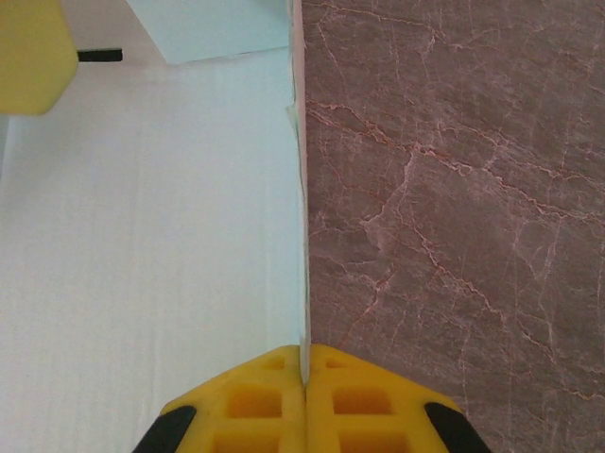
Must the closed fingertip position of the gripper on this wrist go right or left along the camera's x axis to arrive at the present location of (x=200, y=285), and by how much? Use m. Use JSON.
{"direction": "left", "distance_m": 0.036}

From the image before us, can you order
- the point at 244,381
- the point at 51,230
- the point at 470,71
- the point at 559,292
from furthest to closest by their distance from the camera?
the point at 470,71 > the point at 559,292 > the point at 51,230 > the point at 244,381

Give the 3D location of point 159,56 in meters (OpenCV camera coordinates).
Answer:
(-0.057, -0.065, 0.142)

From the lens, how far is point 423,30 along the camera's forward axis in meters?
0.17

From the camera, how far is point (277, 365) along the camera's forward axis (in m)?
0.08

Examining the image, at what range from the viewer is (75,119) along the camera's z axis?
5.24 inches

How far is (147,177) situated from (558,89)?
19.0 cm

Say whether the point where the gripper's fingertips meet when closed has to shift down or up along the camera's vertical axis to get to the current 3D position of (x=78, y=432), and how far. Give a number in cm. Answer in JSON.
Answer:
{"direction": "down", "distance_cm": 2.9}

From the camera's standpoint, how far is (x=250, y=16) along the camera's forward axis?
0.13 meters

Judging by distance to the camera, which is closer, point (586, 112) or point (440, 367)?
point (440, 367)

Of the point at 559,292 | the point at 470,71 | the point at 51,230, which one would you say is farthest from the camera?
the point at 470,71

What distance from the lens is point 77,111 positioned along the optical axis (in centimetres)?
13.4

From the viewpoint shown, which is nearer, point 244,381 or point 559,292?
point 244,381

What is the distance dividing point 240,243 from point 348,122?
6.8 centimetres

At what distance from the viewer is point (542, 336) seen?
14.4cm

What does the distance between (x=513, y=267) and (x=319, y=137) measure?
3.75 inches

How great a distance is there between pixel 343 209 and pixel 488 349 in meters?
0.08

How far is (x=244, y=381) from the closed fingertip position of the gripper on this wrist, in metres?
0.03

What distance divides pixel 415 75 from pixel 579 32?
10.0cm

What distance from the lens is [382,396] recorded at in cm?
7.1

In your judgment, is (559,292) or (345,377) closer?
(345,377)

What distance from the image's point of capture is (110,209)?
12.7 cm

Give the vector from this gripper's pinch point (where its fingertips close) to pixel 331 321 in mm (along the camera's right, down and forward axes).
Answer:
(9, 0, 39)

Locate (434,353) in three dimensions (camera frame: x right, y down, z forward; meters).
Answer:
(0.047, 0.048, 0.135)

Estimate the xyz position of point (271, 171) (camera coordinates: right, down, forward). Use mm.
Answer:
(-13, -19, 138)

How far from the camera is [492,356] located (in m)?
0.14

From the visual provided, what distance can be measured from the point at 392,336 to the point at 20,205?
137 mm
